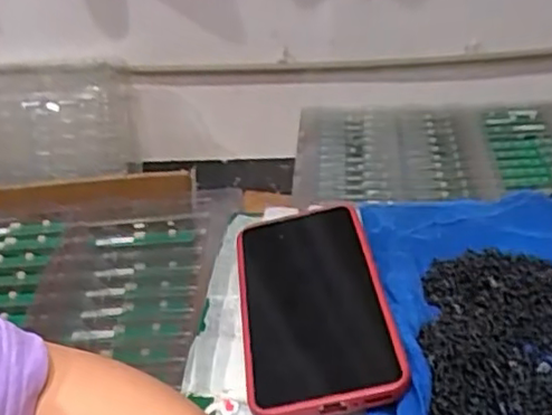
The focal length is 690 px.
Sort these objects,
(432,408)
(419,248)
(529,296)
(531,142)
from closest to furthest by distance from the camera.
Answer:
(432,408) < (529,296) < (419,248) < (531,142)

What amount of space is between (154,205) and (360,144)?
0.798m

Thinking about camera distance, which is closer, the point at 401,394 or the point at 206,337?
the point at 401,394

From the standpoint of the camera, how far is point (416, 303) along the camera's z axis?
0.379m

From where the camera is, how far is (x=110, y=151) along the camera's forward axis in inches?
66.68

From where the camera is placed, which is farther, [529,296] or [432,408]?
[529,296]

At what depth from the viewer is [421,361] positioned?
0.338 meters

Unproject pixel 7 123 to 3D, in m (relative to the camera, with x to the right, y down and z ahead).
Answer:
(-0.651, -0.203, 1.659)

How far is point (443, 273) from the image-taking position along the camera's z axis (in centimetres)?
39.8

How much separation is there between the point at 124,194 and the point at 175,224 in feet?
0.476

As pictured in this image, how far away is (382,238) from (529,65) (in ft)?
4.349

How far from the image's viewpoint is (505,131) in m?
1.587

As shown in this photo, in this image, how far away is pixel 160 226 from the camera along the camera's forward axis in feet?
2.887

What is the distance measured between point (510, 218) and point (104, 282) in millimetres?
537

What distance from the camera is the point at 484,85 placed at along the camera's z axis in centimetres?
164.5

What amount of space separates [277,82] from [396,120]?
0.950 ft

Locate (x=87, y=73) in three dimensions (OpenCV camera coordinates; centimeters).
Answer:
(-45.5, -32.3, 167.3)

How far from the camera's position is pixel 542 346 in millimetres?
355

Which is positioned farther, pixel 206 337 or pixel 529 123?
pixel 529 123

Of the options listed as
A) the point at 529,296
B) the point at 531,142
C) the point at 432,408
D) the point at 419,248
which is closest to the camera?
the point at 432,408

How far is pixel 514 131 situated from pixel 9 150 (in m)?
1.177

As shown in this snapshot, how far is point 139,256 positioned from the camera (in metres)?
0.860

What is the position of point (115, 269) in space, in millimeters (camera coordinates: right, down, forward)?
(-200, 77, 853)
